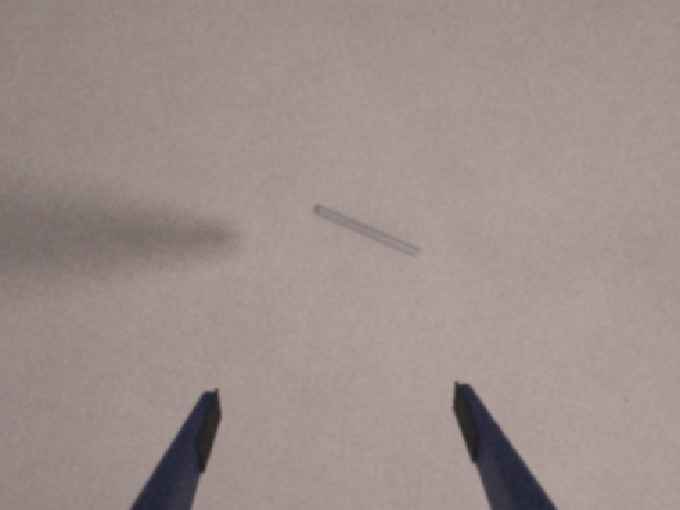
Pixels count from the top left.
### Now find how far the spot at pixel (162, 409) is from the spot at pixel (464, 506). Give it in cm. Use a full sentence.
The vector from the spot at pixel (464, 506) to the spot at pixel (162, 409) has a length of 17.9 centimetres.

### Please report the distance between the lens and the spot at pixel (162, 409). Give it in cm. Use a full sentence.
From where the picture was taken, the spot at pixel (162, 409) is about 28.5 centimetres away.

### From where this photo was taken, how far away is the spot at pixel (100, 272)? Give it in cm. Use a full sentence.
The picture puts the spot at pixel (100, 272) at a depth of 28.6 centimetres.

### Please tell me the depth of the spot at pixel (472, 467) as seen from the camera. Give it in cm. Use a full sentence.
The spot at pixel (472, 467) is at a depth of 27.1 centimetres.

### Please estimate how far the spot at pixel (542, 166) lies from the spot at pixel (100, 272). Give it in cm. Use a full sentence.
Measured in 3D, the distance from the spot at pixel (542, 166) to the spot at pixel (100, 272) is 25.6 centimetres.

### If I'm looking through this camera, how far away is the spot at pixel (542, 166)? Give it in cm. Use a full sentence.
The distance from the camera to the spot at pixel (542, 166) is 26.5 centimetres.

